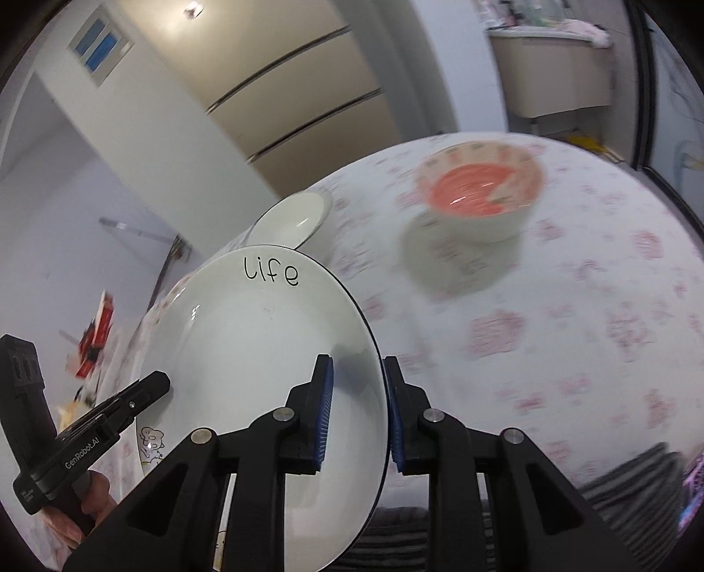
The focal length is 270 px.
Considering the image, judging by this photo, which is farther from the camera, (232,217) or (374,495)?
(232,217)

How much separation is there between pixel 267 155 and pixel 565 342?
94.3 cm

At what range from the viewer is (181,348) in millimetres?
173

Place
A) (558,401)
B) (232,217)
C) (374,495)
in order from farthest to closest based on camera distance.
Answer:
(232,217) > (558,401) > (374,495)

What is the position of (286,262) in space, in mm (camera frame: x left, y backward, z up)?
(35, -141, 16)

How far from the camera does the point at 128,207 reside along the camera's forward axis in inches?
85.68

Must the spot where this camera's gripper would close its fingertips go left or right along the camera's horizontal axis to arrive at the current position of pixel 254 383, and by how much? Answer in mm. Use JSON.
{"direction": "left", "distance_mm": 59}

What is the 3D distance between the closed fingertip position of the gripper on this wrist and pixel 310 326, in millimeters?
30

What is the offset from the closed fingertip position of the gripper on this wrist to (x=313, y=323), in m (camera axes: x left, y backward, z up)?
(0.020, -0.006, 0.021)

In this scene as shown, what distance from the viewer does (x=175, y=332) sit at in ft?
0.57

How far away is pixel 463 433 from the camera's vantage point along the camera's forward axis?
6.5 centimetres

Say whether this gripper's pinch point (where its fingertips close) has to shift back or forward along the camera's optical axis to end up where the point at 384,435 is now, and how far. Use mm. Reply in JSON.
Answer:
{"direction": "back", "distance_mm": 43}

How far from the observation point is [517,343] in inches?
6.68

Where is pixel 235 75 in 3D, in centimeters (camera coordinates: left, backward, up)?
(35.1, -56.2, 66.3)

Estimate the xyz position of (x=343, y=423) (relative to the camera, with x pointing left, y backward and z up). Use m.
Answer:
(0.003, -0.111, -0.058)

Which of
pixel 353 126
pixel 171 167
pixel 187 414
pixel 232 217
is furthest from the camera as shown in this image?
pixel 232 217

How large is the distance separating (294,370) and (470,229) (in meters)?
0.16

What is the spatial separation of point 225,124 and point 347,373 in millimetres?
918

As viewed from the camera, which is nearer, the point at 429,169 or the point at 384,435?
the point at 384,435

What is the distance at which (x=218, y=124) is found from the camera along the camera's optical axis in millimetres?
685

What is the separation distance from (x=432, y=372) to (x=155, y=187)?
1.78 metres

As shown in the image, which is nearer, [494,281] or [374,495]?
[374,495]

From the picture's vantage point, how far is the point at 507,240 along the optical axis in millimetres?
218

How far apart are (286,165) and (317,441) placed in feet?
3.12

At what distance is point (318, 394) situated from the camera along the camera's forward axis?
89 mm

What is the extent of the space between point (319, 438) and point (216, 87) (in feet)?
3.10

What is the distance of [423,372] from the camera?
19.2 centimetres
